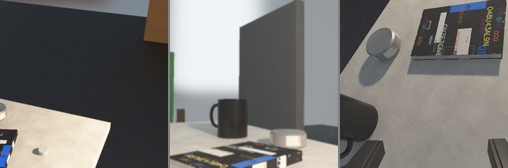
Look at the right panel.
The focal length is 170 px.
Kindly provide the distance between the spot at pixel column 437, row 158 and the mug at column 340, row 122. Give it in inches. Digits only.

7

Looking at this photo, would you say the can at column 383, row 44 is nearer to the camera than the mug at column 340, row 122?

no

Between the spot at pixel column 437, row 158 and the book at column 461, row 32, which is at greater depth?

book at column 461, row 32

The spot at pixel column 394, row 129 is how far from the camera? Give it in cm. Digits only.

37

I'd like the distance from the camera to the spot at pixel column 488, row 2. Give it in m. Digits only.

0.36

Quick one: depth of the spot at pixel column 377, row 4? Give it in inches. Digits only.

70

